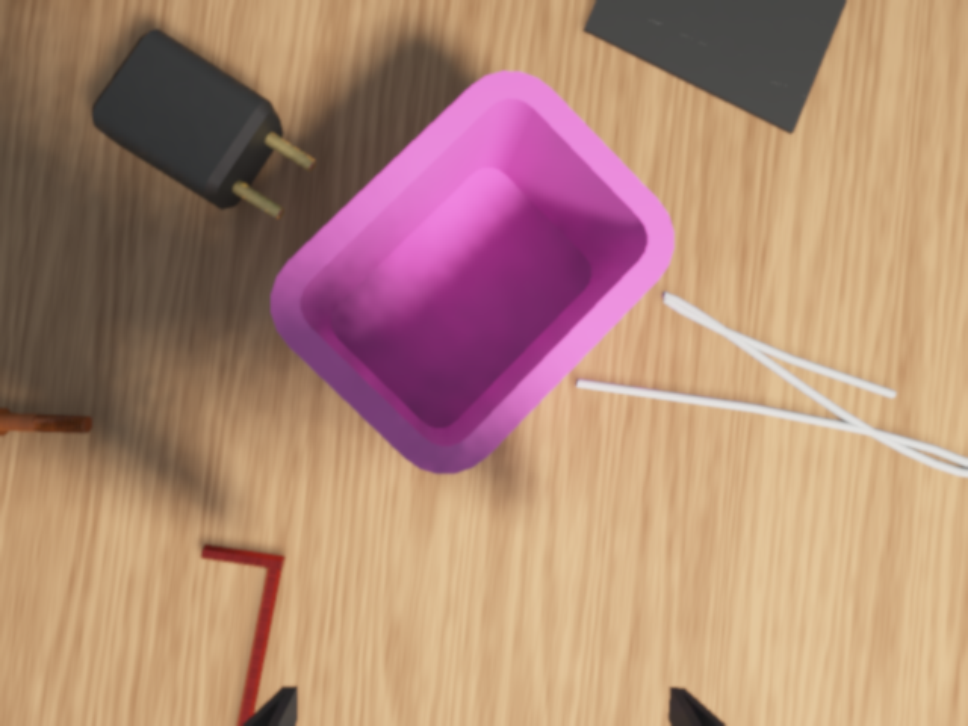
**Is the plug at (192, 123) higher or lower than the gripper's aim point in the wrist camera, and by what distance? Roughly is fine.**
Just 15cm up.

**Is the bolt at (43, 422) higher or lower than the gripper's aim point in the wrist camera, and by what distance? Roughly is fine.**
Just 6cm up.

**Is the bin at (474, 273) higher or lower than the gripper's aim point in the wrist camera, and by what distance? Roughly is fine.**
Just 11cm up.

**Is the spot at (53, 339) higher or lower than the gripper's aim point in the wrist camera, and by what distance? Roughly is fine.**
Just 9cm up.

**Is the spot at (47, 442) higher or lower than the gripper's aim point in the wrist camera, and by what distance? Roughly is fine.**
Just 5cm up.

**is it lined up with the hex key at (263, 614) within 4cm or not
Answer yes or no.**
no

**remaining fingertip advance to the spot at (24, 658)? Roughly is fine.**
5cm forward.

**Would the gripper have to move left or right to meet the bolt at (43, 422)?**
Left!

